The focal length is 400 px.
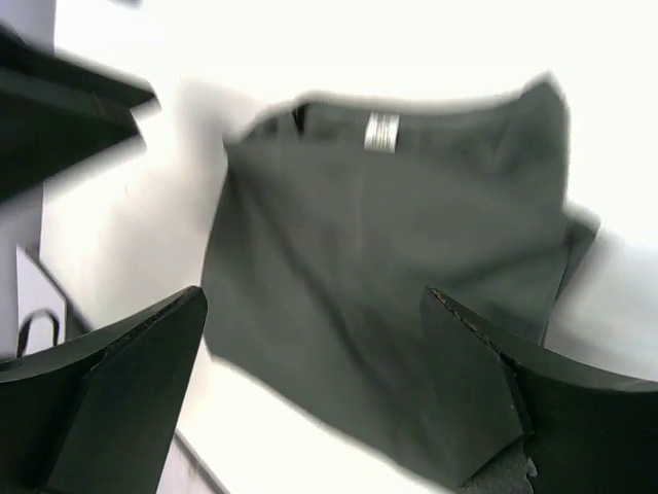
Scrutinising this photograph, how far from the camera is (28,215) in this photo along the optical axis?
65.0cm

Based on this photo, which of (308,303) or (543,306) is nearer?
(543,306)

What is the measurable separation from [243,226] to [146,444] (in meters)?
0.212

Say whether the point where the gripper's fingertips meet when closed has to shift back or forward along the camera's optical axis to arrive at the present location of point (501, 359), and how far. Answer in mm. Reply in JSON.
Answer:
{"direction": "back", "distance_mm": 66}

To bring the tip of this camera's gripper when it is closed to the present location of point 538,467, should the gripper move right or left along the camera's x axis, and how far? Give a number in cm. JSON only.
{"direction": "right", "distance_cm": 4.3}

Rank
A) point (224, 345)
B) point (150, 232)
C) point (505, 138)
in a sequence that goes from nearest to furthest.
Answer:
point (505, 138) → point (224, 345) → point (150, 232)

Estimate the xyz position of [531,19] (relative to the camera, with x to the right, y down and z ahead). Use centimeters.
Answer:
(9.7, -11.3, 19.2)

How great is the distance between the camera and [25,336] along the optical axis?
685 mm

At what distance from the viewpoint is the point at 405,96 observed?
235 mm

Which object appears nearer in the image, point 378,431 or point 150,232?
point 378,431

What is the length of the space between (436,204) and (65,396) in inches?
7.05

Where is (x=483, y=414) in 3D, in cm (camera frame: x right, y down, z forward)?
(3.5, 3.7, 9.2)

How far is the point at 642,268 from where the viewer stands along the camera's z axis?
6.82 inches

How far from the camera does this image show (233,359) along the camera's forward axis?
315 millimetres

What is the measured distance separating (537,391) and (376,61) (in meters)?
0.226

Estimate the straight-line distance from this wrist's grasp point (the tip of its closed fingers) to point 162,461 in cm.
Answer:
6.9

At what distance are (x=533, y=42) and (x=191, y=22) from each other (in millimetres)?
294

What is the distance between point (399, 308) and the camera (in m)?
0.232

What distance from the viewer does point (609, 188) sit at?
0.585ft

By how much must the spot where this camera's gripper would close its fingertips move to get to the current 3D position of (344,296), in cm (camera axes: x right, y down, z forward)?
(1.6, 1.1, 10.4)

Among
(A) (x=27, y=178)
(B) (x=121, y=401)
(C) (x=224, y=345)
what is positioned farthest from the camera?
(C) (x=224, y=345)

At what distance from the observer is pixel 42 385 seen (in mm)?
65

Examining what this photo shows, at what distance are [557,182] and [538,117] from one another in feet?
0.108

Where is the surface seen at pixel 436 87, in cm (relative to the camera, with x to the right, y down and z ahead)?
(6.0, -9.2, 22.4)

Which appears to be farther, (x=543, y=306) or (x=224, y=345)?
(x=224, y=345)

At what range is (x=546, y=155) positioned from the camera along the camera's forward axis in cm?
18.8

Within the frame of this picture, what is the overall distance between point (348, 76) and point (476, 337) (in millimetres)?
211
